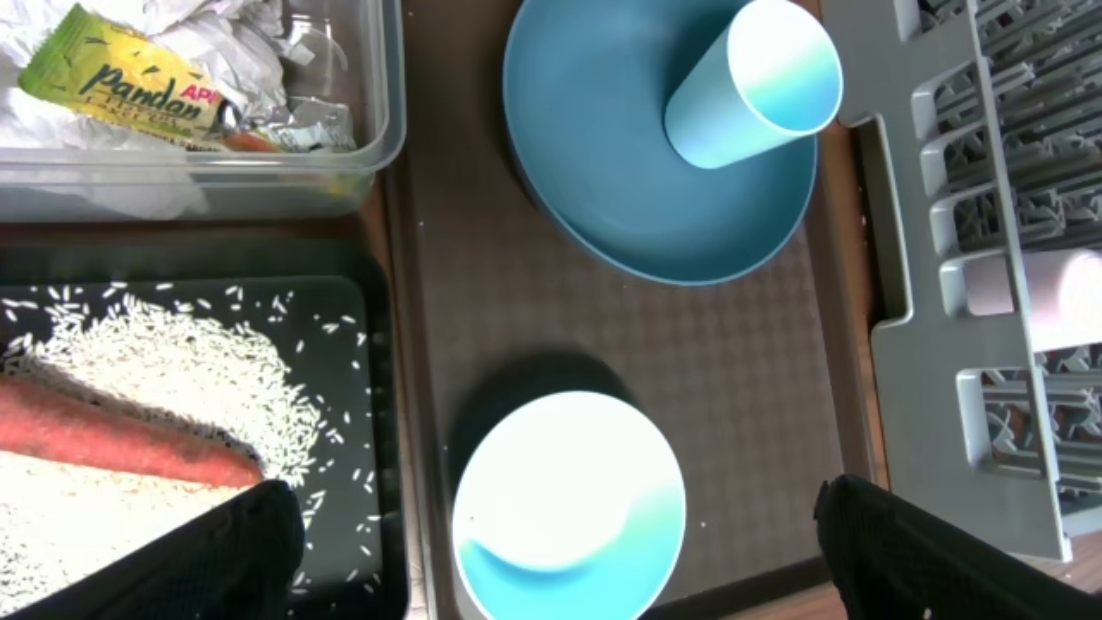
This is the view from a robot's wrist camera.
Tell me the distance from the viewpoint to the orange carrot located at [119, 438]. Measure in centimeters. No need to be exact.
23 cm
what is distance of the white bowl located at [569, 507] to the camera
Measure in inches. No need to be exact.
12 in
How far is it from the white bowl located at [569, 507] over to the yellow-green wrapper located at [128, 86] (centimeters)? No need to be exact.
30 cm
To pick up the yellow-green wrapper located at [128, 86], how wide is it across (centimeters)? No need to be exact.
4 cm
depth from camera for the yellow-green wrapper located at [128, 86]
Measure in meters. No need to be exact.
0.25 m
